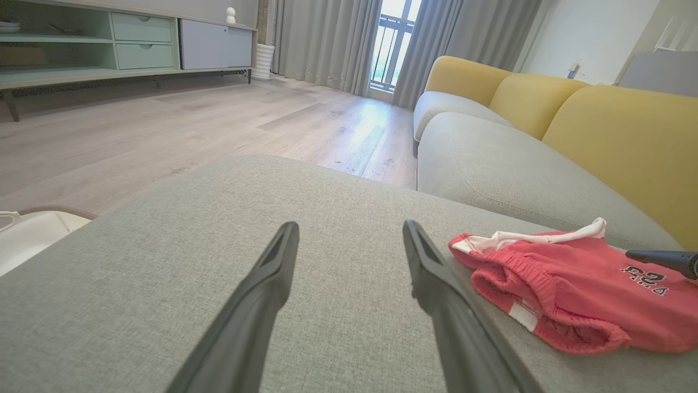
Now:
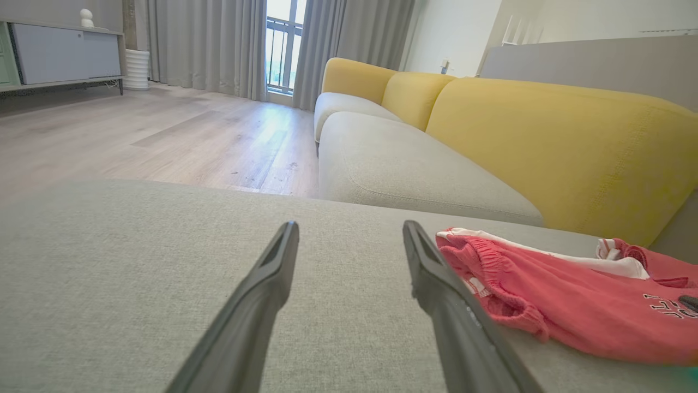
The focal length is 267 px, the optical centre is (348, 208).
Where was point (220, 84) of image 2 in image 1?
[328, 78]
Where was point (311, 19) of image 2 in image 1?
[424, 17]
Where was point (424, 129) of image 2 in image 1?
[540, 137]
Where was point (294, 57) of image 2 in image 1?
[400, 54]
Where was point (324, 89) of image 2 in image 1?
[428, 88]
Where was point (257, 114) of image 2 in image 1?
[359, 109]
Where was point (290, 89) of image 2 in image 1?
[392, 86]
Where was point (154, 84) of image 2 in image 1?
[273, 76]
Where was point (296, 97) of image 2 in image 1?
[397, 94]
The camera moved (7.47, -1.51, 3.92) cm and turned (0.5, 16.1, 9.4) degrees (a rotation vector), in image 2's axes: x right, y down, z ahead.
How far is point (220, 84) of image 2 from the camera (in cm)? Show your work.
In image 1: (328, 78)
Lens distortion: small
Without the rotation = (328, 78) rotated by (-0.5, -16.1, -9.4) degrees = (226, 83)
Disparity in x = 226 - 220 = 6 px, too small to triangulate
Depth by eye ≈ 322.0 cm
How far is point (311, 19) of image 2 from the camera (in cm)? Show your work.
In image 1: (424, 17)
Lens distortion: small
Without the rotation = (424, 17) rotated by (-0.5, -16.1, -9.4) degrees = (316, 21)
Disparity in x = 316 - 311 = 5 px, too small to triangulate
Depth by eye ≈ 304.0 cm
